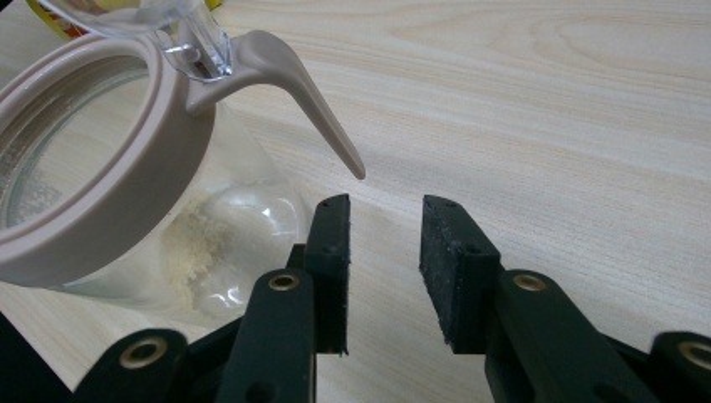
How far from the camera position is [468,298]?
0.07 metres

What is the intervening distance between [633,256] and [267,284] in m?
0.13

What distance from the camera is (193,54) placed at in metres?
0.08

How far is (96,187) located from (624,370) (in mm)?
103

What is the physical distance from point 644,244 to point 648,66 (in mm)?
85

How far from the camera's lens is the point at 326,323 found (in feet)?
0.26

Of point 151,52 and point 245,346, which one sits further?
point 151,52

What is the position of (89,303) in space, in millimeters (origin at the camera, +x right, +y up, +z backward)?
(-137, -53, -187)

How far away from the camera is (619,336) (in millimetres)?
118

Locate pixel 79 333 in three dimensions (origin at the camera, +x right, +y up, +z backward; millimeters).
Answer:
(-137, -66, -180)

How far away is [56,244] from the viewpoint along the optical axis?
0.08m

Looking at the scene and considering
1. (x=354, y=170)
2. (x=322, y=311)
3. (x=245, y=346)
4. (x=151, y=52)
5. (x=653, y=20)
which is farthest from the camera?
(x=653, y=20)

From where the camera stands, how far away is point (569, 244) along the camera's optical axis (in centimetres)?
13.5

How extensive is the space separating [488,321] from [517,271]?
1.2cm

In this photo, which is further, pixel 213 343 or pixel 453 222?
pixel 453 222

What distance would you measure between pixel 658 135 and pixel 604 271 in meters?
0.06

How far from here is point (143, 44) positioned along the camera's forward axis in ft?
0.34

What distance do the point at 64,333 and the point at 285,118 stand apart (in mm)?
158

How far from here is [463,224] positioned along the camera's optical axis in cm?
8.5

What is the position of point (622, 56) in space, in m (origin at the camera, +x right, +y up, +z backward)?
(0.122, 0.066, -0.164)

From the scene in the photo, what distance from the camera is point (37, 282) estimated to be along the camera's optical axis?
89 millimetres

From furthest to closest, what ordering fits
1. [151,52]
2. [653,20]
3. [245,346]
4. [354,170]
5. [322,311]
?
[653,20], [354,170], [151,52], [322,311], [245,346]

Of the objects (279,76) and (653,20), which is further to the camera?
(653,20)
